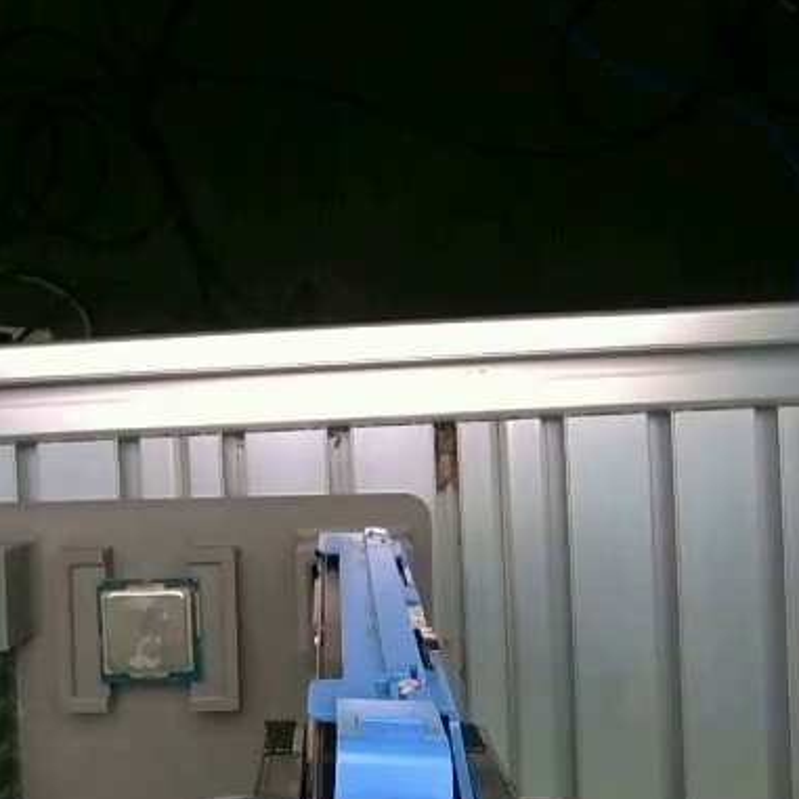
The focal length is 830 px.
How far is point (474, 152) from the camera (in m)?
1.136
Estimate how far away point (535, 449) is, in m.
0.312
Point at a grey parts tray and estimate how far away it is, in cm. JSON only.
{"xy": [22, 743], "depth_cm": 30.9}
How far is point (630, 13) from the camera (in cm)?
112.6
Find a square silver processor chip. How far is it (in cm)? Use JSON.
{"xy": [147, 617], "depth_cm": 29.6}
